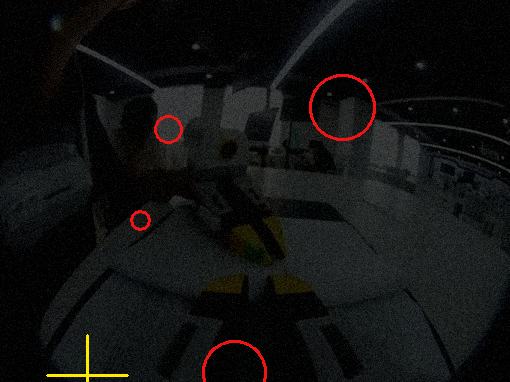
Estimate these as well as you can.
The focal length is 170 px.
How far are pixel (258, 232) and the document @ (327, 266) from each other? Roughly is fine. The distance is about 8 cm.
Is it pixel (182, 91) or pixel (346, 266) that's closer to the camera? Pixel (346, 266) is nearer.
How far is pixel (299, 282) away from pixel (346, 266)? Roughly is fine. My estimate is 10 cm.
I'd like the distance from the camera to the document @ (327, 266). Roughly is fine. Somewhere near 16 cm.
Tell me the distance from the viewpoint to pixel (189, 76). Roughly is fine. Around 355 cm.
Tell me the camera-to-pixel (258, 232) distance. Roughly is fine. Its depth is about 18 cm.
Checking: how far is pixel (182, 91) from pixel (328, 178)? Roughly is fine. 485 cm or so.
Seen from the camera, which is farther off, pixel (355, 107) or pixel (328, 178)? pixel (355, 107)
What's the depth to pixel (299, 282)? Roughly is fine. 9 cm or so.
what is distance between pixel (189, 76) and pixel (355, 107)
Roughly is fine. 448 cm
